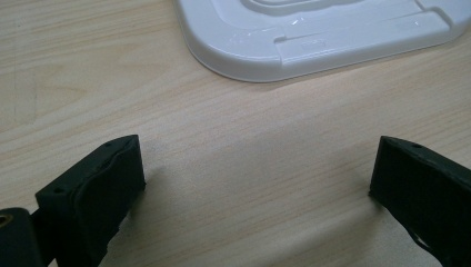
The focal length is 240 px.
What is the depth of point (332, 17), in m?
0.130
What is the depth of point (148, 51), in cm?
13.1
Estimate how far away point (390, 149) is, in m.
0.075
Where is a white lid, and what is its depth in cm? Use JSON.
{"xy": [259, 40], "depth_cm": 11.7}
